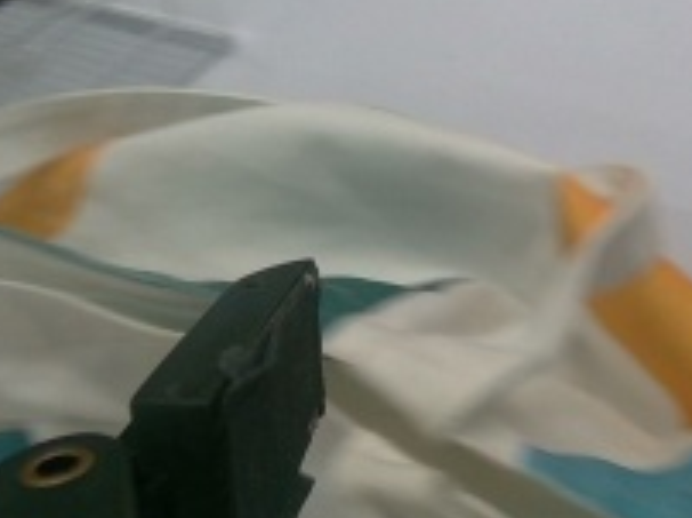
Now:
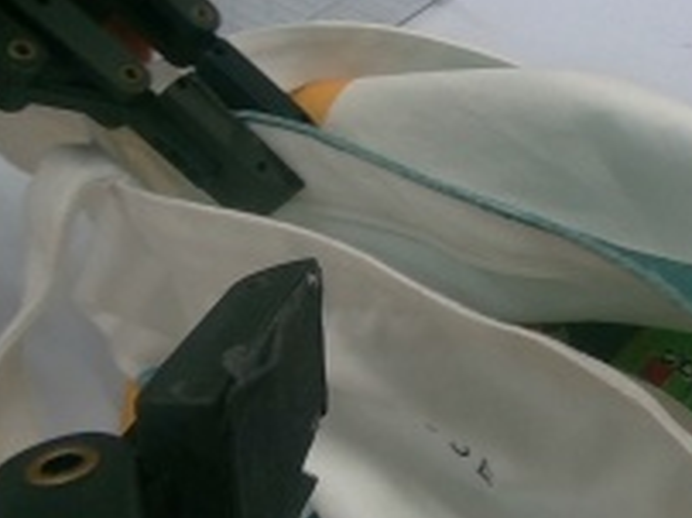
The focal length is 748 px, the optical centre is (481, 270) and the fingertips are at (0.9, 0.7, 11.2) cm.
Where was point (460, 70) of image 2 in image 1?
[204, 118]
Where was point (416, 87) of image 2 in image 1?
[163, 140]
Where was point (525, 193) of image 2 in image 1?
[277, 219]
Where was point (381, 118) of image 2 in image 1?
[137, 172]
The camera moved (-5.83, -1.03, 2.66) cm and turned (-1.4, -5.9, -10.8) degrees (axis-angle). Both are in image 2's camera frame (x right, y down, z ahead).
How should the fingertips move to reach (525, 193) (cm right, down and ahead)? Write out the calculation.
Match in image 1: (277, 219)
Lens distortion: small
With the camera's turn undone = (277, 219) rotated by (1.4, 5.9, 10.8) degrees = (371, 172)
Shift in x = 371 - 525 = -154 px
Pixels from centre = 371 - 481 = -110 px
Depth = (focal length × move right - pixels from centre × move ahead) / shift = (748 × (-5.83) - (-110) × 2.66) / (-154) = (-4360.84 - (-292.6)) / (-154) = -4068.24 / (-154) = 26.4 cm
Right of the camera = (x - centre x) × depth / focal length = (525 - 481) × 26.4 / 748 = 1.6 cm
Down from the camera = (y - centre y) × depth / focal length = (193 - 270) × 26.4 / 748 = -2.7 cm
Offset = (right, down, depth) - fingertips = (1.6, -2.7, 26.4) - (0.9, 0.7, 11.2) = (0.7, -3.4, 15.2) cm
Would the fingertips close on that exact spot? no
